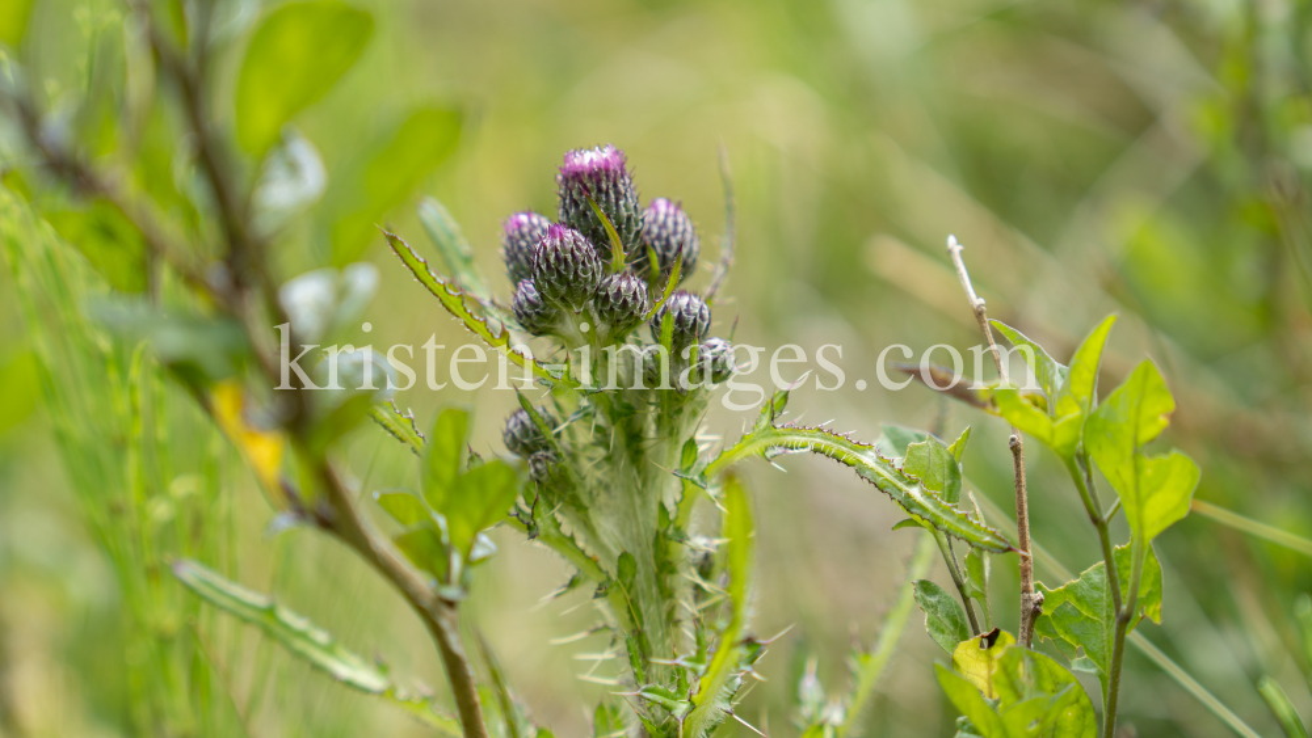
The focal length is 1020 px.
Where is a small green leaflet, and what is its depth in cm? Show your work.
Position in the image: (1128, 460)
Edge pixels: (1126, 380), (1159, 534)
Span in pixels = √((1159 - 1126)² + (534 - 380)²) = 157 px
Actual span ≈ 2.3 cm
Distance = focal length × actual span / span in pixels = 1020 × 2.3 / 157 = 14.9 cm
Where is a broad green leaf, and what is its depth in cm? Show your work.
Position in the image: (869, 473)
Edge pixels: (748, 434), (1013, 547)
Span in pixels = √((1013 - 748)² + (547 - 434)²) = 288 px
Actual span ≈ 4.5 cm
Distance = focal length × actual span / span in pixels = 1020 × 4.5 / 288 = 15.9 cm
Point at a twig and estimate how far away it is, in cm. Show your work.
Position in the image: (1018, 456)
Edge pixels: (955, 236), (1030, 641)
Span in pixels = √((1030 - 955)² + (641 - 236)²) = 412 px
Actual span ≈ 6.8 cm
Distance = focal length × actual span / span in pixels = 1020 × 6.8 / 412 = 16.8 cm
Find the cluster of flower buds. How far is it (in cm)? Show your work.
Position in the image: (593, 277)
Edge pixels: (546, 473), (609, 146)
Span in pixels = √((609 - 546)² + (473 - 146)²) = 333 px
Actual span ≈ 6.1 cm
Distance = focal length × actual span / span in pixels = 1020 × 6.1 / 333 = 18.7 cm
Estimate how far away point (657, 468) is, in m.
0.19
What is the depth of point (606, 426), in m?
0.18
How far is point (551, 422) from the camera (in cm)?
19.2
